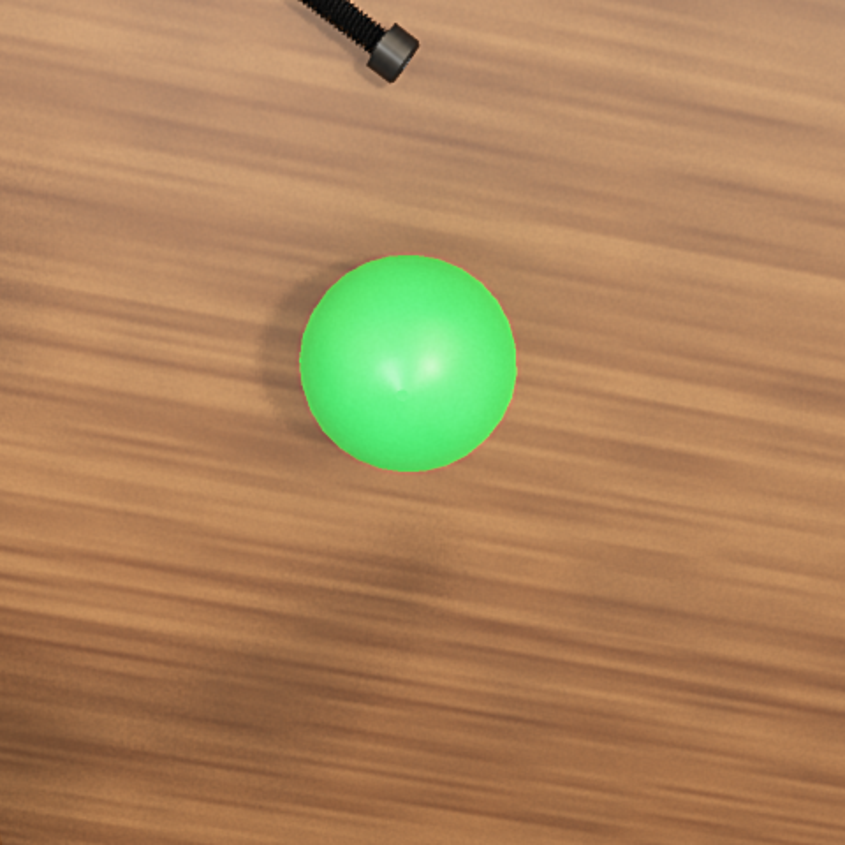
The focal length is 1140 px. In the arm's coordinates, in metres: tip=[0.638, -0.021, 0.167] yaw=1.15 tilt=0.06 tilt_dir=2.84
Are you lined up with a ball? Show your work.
Ball: at (407, 363)
Going straight down, the gripper lands at: (420, 450)
Offset right in the picture: about -0.001 m
Offset up in the picture: about 0.029 m
Picture right, in the arm's axes = (cos(yaw), sin(yaw)) = (cos(1.15), sin(1.15)) = (0.408, 0.913)
Picture up, in the arm's axes = (-sin(yaw), cos(yaw)) = (-0.913, 0.408)
Move = offset right * picture right + offset up * picture up = -0.001 * (0.408, 0.913) + 0.029 * (-0.913, 0.408) = (-0.027, 0.011) m
New position = tip + move = (0.638, -0.021) + (-0.027, 0.011) = (0.611, -0.010) m
Distance to move = sqrt((-0.027)^2 + 0.011^2) = 0.029 m
Lined up (within 0.02 m)? 0.029 >= 0.02, so no
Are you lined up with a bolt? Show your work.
Bolt: at (370, 36)
Going straight down, the gripper lands at: (420, 450)
Offset right in the picture: about -0.009 m
Offset up in the picture: about 0.081 m
Picture right, in the arm's axes = (cos(yaw), sin(yaw)) = (cos(1.15), sin(1.15)) = (0.408, 0.913)
Picture up, in the arm's axes = (-sin(yaw), cos(yaw)) = (-0.913, 0.408)
Move = offset right * picture right + offset up * picture up = -0.009 * (0.408, 0.913) + 0.081 * (-0.913, 0.408) = (-0.078, 0.025) m
New position = tip + move = (0.638, -0.021) + (-0.078, 0.025) = (0.560, 0.004) m
Distance to move = sqrt((-0.078)^2 + 0.025^2) = 0.082 m
Lined up (within 0.02 m)? 0.082 >= 0.02, so no
